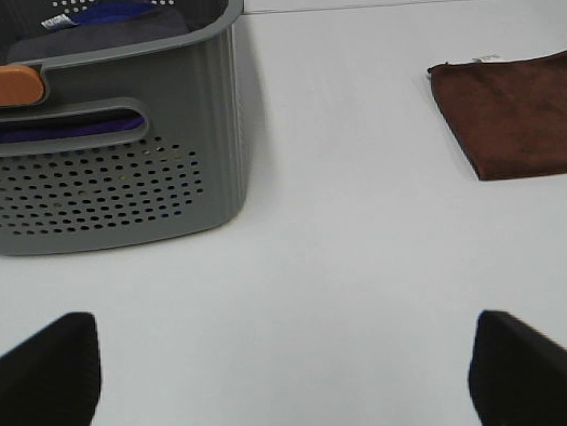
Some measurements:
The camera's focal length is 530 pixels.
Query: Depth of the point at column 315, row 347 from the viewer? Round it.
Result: 15 inches from the camera.
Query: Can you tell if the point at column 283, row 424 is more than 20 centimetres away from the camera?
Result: Yes
